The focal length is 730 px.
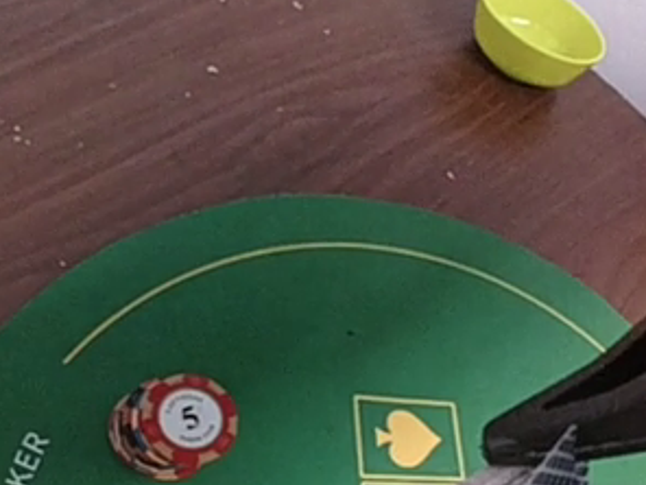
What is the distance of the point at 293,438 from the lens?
33.7 cm

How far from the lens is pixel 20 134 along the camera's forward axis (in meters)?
0.403

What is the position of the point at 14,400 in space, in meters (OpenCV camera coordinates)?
(-0.141, 0.069, 0.308)

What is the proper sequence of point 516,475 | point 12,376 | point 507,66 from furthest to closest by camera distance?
point 507,66, point 12,376, point 516,475

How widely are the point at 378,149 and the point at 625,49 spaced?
338 millimetres

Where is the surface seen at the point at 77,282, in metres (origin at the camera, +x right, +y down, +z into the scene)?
(-0.123, 0.018, 0.355)

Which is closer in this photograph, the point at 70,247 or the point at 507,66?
the point at 70,247

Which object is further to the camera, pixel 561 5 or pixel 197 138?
pixel 561 5

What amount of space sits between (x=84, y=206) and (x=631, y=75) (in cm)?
53.1

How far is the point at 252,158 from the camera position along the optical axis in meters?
0.440

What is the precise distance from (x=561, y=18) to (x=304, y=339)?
1.284ft

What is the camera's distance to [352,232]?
0.425m

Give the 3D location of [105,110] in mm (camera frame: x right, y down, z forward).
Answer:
(-132, -82, 432)

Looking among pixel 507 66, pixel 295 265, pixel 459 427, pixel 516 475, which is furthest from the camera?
pixel 507 66

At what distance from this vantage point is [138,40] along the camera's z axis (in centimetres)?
48.0

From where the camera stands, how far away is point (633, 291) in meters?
0.472

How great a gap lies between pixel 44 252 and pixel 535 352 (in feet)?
0.913

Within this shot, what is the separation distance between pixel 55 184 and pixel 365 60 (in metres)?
0.250

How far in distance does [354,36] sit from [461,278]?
0.223 m

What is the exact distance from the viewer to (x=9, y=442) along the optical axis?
0.970 ft

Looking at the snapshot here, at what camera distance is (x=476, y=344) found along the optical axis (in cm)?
40.3

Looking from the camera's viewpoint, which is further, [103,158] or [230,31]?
[230,31]

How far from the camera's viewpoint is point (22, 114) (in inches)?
16.26
